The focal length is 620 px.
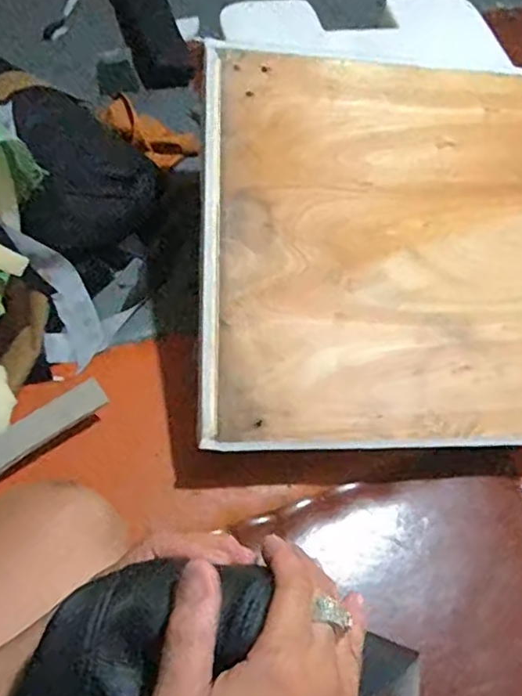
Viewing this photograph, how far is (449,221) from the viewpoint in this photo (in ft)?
2.652

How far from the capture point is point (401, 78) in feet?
2.743

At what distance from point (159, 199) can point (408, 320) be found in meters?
0.475

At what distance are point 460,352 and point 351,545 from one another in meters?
0.282

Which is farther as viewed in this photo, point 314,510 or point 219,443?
point 314,510

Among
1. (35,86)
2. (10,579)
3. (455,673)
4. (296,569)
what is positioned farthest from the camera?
(35,86)

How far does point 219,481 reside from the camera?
808 millimetres

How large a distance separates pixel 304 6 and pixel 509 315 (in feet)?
2.372

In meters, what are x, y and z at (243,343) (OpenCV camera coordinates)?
(-0.021, -0.006, 0.755)

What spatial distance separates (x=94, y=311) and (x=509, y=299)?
1.889ft

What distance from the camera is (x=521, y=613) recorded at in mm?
753

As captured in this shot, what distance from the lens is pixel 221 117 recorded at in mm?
786

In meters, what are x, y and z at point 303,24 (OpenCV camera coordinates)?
(0.078, -0.592, 1.100)

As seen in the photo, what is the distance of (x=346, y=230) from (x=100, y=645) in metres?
0.590

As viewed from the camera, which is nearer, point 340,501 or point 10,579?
point 10,579

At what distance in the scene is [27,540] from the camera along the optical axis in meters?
0.505

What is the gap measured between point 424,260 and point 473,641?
466mm

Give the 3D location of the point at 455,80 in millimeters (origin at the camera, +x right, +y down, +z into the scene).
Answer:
(276, -381, 849)

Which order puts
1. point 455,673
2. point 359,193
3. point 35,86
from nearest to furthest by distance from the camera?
point 455,673 → point 359,193 → point 35,86

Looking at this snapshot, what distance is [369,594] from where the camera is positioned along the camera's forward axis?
751mm

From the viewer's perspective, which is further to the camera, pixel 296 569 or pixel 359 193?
pixel 359 193

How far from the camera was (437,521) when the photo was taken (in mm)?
807

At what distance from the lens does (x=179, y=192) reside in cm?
103.9
